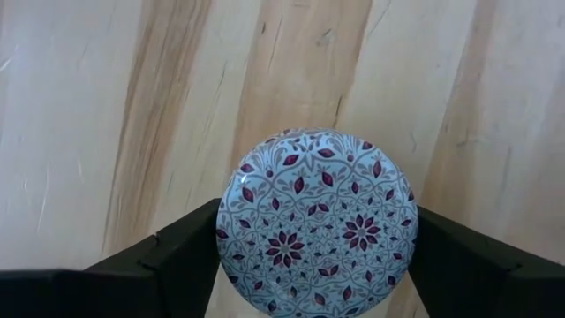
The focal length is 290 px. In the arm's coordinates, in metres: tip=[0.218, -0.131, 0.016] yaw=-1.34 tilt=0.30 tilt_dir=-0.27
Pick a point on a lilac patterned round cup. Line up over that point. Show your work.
Lilac patterned round cup: pixel (316, 225)
Spot straight below the gripper: (311, 211)
Offset right in the image ≈ -0.005 m
Offset up in the image ≈ 0.003 m
Image right, in the arm's axes = (cos(yaw), sin(yaw)) = (cos(-1.34), sin(-1.34)) = (0.229, -0.973)
Image up, in the arm's axes = (-sin(yaw), cos(yaw)) = (0.973, 0.229)
Move = offset right × image right + offset up × image up = -0.005 × (0.229, -0.973) + 0.003 × (0.973, 0.229) = (0.002, 0.006) m
New position = tip + move = (0.218, -0.131) + (0.002, 0.006) = (0.220, -0.125) m
Distance to move = √(0.002² + 0.006²) = 0.006 m
Lined up to begin with (within 0.02 m)? 0.006 < 0.02, so yes
